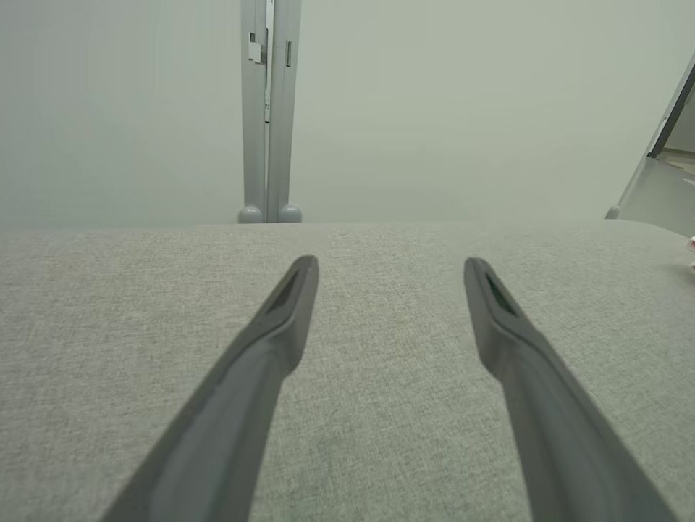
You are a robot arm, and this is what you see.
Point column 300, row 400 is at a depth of 161 mm.
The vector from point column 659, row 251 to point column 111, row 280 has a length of 532 mm.
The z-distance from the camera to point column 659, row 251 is 380 mm.
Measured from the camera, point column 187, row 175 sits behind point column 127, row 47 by 110 mm.
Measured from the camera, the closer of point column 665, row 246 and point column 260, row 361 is point column 260, row 361.
